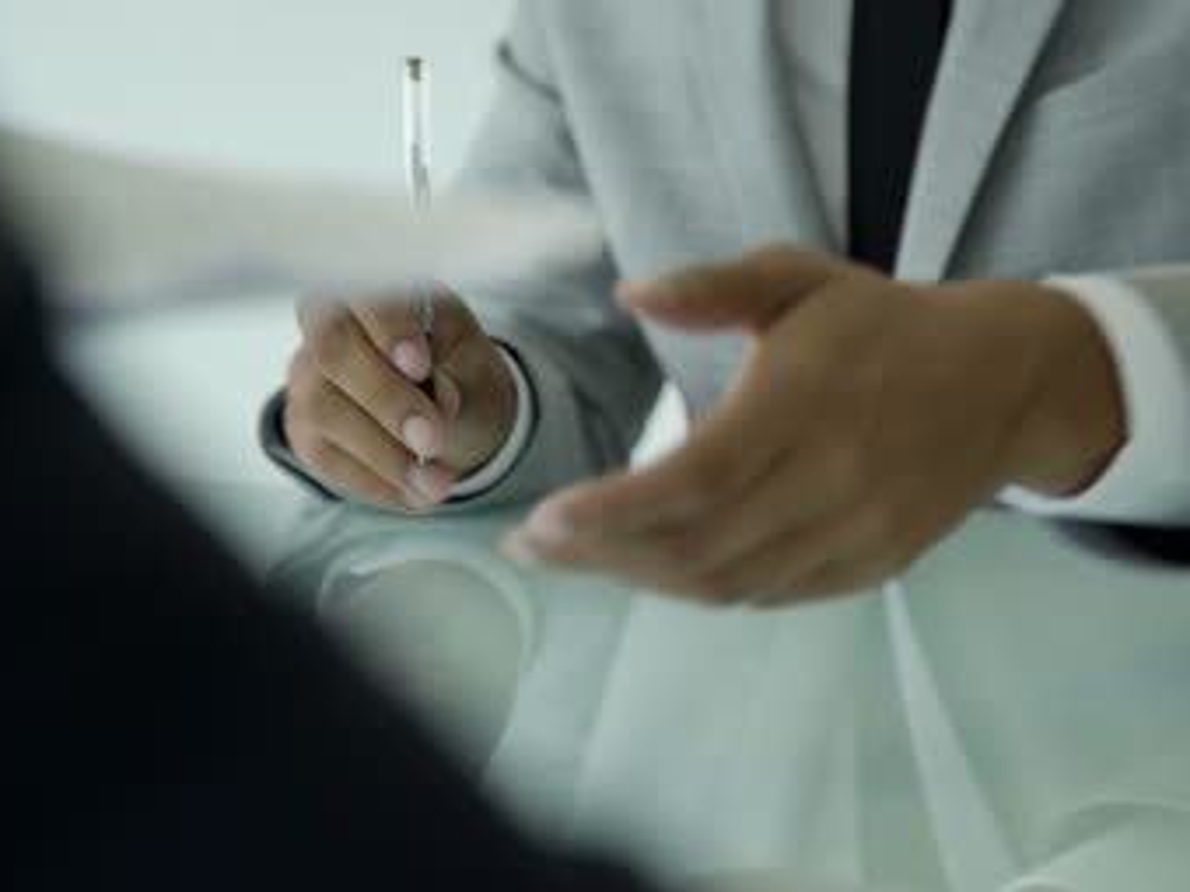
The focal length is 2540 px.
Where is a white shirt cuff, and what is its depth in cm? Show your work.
Pixel: (1153, 425)
Edge pixels: (1125, 285), (1156, 526)
Span in pixels = sqrt((1156 - 1125)^2 + (526 - 285)^2) = 243 px
Actual span: about 6.8 cm
Depth = focal length * actual span / span in pixels = 2540 * 6.8 / 243 = 71.1 cm
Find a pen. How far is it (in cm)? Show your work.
Pixel: (418, 166)
Edge pixels: (414, 57), (425, 459)
Span in pixels = sqrt((425 - 414)^2 + (459 - 57)^2) = 402 px
Actual span: about 14.2 cm
Depth = focal length * actual span / span in pixels = 2540 * 14.2 / 402 = 89.7 cm
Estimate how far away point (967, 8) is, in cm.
102.7
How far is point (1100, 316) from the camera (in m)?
0.689
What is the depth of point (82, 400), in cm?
43.0
